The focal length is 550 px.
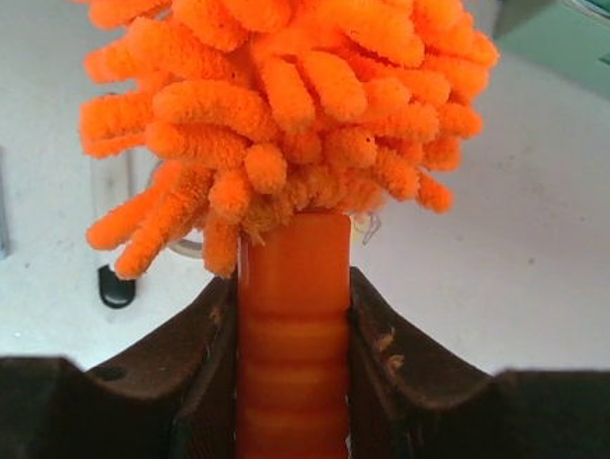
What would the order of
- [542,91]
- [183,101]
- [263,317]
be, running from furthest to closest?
[542,91], [263,317], [183,101]

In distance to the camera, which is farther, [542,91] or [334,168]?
[542,91]

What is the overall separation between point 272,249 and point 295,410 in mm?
32

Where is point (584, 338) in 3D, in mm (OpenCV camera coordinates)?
(270, 105, 536)

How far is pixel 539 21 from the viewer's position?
47.1cm

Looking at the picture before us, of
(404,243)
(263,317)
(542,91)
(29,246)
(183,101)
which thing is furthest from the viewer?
(542,91)

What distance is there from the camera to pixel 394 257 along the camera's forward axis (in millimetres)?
489

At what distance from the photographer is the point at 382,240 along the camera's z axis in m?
0.487

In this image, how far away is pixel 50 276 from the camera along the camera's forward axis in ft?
1.374

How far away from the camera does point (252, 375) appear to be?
11.1 cm

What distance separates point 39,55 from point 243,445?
410mm

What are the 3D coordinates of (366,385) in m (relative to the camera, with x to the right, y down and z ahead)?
(0.009, 0.023, 0.083)

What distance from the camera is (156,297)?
1.436 feet

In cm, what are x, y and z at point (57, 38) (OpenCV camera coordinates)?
(-19.5, -15.1, 42.8)

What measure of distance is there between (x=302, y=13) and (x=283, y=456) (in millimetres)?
84

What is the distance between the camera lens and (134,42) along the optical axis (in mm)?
95

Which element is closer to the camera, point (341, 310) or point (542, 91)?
point (341, 310)

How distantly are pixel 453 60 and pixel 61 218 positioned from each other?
37.9 cm

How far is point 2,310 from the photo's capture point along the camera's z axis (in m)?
0.409

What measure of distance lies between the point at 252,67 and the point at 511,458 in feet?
0.268

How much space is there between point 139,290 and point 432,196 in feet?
1.165

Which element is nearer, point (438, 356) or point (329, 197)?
point (438, 356)

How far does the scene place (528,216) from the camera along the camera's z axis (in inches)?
20.72
